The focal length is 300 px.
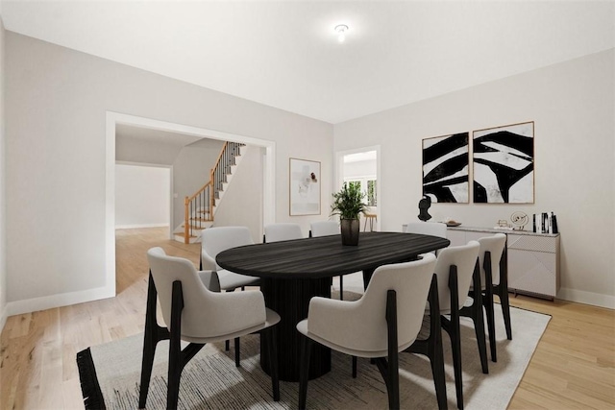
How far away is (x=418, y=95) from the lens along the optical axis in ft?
14.2

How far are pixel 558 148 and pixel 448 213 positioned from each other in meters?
1.45

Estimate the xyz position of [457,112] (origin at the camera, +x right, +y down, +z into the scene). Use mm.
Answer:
(2121, -1301, 4164)

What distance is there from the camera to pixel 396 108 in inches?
192

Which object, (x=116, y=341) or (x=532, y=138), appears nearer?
(x=116, y=341)

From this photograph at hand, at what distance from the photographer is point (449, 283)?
1607mm

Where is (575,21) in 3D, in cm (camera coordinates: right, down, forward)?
(233, -160, 257)

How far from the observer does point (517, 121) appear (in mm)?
3625

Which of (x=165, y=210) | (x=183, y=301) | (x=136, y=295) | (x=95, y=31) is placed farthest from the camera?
(x=165, y=210)

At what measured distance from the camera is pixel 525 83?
11.6ft

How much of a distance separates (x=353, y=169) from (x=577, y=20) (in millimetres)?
7990

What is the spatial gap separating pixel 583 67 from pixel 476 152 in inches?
51.6

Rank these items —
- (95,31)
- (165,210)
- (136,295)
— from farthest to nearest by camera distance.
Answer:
(165,210) > (136,295) > (95,31)

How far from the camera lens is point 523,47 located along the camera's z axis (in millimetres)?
2990

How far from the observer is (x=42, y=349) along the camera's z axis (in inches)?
84.0

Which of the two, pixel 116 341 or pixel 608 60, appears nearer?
pixel 116 341

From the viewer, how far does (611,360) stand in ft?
6.70

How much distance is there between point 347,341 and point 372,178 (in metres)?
9.07

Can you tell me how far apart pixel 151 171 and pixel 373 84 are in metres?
9.94

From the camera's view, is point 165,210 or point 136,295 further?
point 165,210

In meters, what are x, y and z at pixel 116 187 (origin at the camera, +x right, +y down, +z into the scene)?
(-6.57, -0.60, 10.17)

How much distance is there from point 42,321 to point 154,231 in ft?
24.8

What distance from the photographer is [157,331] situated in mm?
1504
